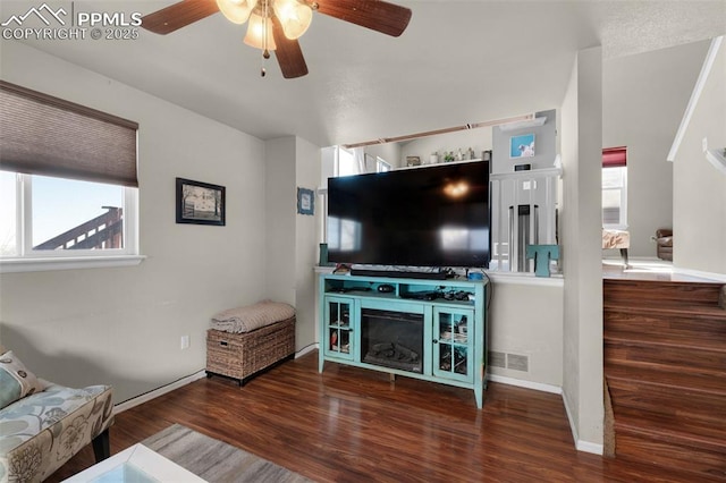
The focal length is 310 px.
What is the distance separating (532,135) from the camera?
466 centimetres

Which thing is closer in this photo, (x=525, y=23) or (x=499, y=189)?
(x=525, y=23)

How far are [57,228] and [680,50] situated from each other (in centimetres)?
645

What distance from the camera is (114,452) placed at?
1.80 meters

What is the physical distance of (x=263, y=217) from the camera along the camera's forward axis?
3.44m

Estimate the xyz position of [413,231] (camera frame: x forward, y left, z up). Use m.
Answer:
(2.68, -0.44, 0.08)

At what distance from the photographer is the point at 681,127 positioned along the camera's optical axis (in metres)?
3.26

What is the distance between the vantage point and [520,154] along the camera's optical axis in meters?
4.80

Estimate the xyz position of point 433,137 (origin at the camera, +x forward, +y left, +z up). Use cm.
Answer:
(634, -146, 213)

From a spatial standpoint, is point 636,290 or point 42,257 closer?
point 42,257

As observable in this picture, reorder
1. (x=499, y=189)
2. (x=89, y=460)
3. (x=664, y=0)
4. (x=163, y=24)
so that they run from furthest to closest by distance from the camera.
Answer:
(x=499, y=189) > (x=89, y=460) > (x=664, y=0) > (x=163, y=24)

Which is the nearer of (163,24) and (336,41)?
(163,24)

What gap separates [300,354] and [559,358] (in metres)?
2.43

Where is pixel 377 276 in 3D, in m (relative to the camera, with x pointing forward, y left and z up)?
(2.75, -0.13, -0.31)

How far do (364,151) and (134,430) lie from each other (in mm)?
4306

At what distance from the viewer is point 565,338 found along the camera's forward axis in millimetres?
2338

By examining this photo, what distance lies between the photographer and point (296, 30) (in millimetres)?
1168

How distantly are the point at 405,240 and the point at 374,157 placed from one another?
10.3 feet

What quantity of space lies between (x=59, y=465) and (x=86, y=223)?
145 centimetres

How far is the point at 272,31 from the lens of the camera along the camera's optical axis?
1.24m

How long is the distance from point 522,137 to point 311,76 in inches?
153

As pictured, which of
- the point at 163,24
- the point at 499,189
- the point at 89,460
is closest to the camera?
the point at 163,24

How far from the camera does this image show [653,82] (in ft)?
13.9
